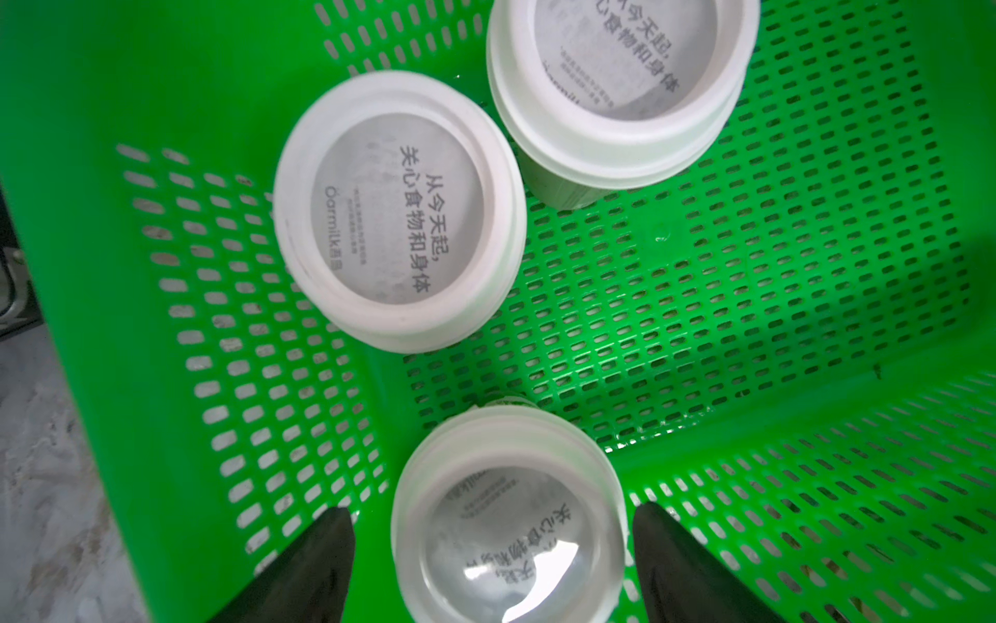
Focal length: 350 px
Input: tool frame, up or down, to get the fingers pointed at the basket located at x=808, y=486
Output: down
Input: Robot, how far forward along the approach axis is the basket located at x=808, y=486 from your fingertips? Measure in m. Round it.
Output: 0.03 m
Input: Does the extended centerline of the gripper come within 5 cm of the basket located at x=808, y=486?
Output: no
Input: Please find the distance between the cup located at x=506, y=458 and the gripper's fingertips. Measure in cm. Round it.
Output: 2 cm
